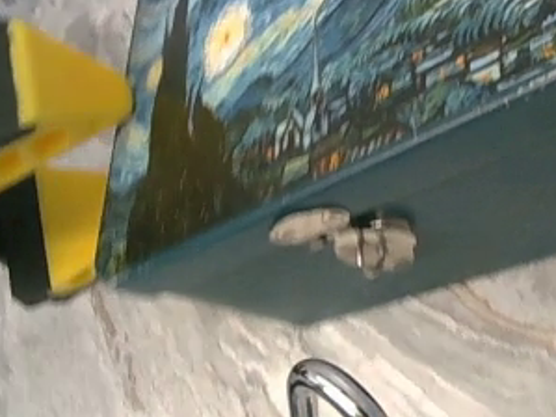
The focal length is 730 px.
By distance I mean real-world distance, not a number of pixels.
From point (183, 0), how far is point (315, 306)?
0.105m

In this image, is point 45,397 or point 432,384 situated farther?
point 45,397

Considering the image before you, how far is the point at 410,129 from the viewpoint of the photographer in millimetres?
134

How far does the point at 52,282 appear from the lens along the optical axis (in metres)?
0.318

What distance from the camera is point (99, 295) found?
0.400 metres

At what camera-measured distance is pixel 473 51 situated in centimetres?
12.7

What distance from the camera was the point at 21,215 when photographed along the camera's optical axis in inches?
12.91

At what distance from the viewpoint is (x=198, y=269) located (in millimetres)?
198

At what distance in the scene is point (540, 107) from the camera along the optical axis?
11.7 centimetres

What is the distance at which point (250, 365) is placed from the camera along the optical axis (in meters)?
0.278

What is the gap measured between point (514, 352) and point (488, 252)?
2.9cm

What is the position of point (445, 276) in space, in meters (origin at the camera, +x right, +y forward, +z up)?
(0.048, 0.203, -0.019)

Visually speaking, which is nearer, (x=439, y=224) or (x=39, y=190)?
(x=439, y=224)

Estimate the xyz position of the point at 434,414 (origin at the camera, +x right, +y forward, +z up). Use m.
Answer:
(0.044, 0.202, -0.059)

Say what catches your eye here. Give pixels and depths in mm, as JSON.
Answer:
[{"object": "starry-night box", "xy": [419, 49], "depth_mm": 139}]

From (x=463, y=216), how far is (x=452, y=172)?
2.5 cm

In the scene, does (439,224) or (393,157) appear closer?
(393,157)
